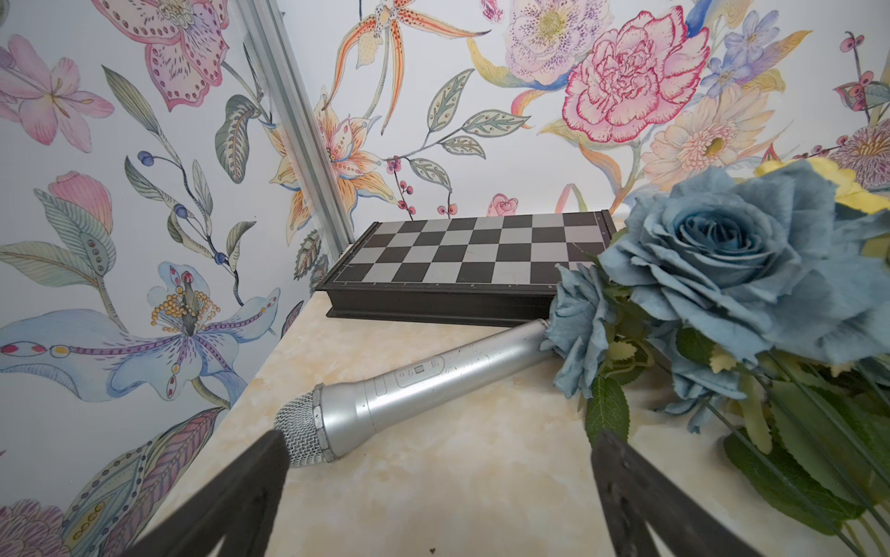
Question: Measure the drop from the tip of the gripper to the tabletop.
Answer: 4.7 inches.

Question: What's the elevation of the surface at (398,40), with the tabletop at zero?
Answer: 9.4 inches.

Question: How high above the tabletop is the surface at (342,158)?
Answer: 4.6 inches.

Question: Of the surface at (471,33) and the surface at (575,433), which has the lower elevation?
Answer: The surface at (575,433).

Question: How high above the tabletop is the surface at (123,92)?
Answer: 9.3 inches.

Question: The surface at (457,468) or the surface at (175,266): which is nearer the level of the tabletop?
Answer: The surface at (457,468).

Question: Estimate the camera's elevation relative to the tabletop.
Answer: 8.3 inches.

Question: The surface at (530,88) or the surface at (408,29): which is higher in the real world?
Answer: The surface at (408,29).

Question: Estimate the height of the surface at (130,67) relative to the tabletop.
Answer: 10.0 inches.

